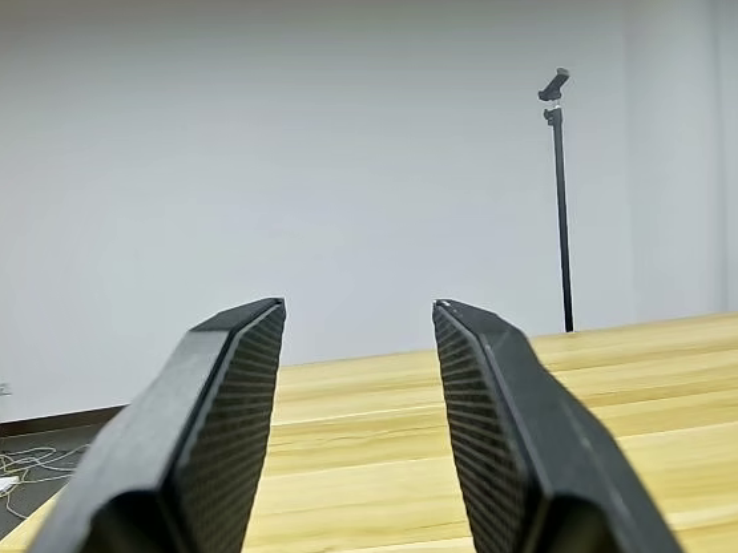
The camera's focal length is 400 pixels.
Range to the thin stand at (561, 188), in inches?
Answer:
39.8 in
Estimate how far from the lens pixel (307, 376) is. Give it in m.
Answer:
0.835 m
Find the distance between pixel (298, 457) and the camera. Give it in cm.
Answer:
52.5 cm
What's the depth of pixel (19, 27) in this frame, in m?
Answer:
2.172 m
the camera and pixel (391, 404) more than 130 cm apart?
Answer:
no
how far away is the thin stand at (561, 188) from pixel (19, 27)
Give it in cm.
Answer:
286.7 cm
